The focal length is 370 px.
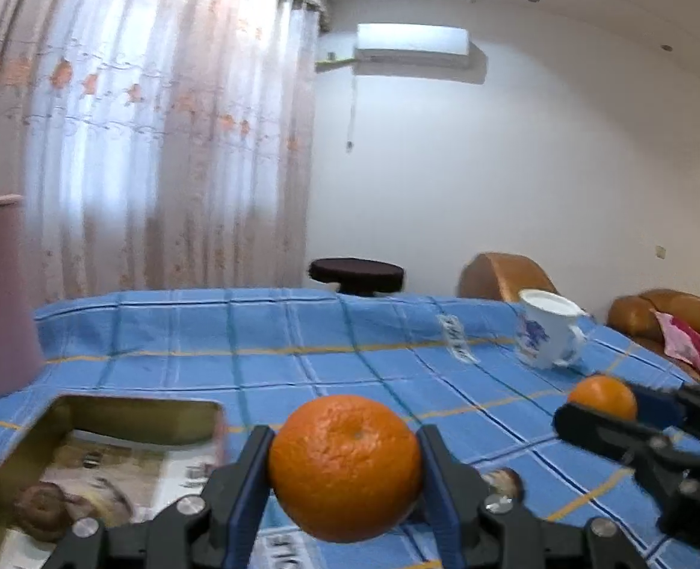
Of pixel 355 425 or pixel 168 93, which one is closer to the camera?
pixel 355 425

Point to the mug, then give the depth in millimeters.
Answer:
(548, 333), 468 millimeters

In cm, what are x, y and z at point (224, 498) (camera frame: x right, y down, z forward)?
(-3.1, 5.1, 7.4)

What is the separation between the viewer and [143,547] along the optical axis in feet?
0.184

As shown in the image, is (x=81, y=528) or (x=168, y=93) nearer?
(x=81, y=528)

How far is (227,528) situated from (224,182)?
6.021 ft

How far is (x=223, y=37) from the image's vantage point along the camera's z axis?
55.14 inches

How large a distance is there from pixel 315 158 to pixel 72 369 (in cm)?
253.0

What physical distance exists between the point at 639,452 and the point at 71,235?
4.279 ft

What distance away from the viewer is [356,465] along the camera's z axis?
0.086 meters

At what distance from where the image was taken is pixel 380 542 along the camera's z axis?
0.179 meters

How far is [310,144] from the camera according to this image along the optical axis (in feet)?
8.412

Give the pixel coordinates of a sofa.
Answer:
[691, 316]

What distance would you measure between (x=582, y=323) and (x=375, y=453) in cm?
60.7

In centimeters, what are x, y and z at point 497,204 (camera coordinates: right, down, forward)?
(105.1, -60.2, 246.6)

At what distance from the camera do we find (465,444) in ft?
0.949

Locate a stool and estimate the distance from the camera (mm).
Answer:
[356,273], 2174 mm

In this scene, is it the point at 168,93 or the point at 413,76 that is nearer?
the point at 168,93

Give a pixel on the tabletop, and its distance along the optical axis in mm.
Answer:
(295, 345), 455 mm

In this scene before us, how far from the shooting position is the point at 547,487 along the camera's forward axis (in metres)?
0.229

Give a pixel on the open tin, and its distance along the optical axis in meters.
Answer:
(73, 472), 0.186 meters

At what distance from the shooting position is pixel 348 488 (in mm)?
83
